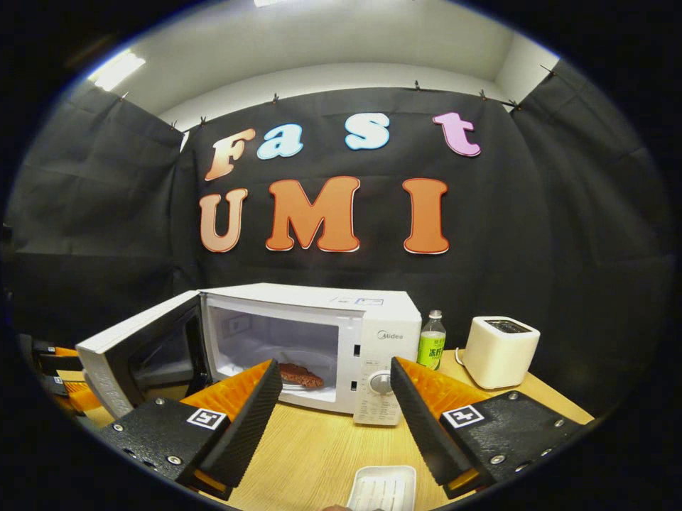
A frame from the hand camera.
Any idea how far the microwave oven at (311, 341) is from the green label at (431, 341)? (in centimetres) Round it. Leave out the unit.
31
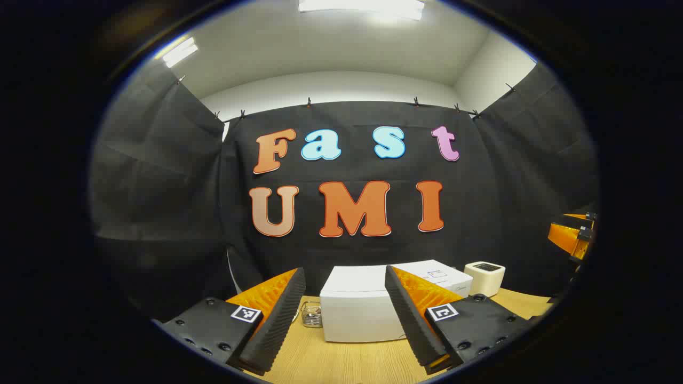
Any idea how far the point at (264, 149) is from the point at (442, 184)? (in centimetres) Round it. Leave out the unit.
108
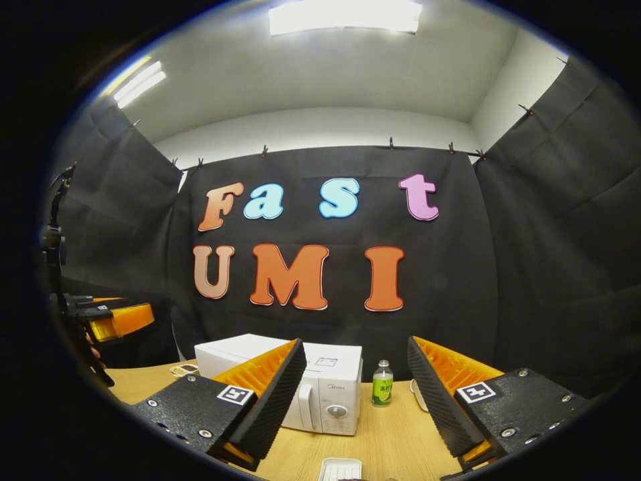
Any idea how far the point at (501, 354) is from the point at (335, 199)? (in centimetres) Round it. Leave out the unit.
113
